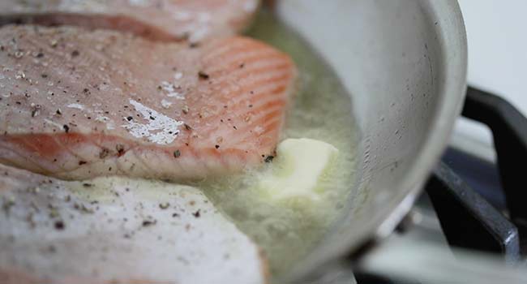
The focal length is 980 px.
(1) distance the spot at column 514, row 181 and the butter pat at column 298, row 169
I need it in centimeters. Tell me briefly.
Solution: Best guess: 10cm.
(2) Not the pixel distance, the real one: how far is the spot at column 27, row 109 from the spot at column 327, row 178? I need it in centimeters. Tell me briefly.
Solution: About 12cm, straight-line.
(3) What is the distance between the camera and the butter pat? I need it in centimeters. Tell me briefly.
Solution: Around 39cm.
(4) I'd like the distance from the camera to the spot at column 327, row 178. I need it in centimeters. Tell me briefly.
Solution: Maybe 40cm.
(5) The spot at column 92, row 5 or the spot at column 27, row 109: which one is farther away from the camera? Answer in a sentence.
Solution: The spot at column 92, row 5 is farther.
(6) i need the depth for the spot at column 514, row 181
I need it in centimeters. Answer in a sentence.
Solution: It's roughly 42cm from the lens.
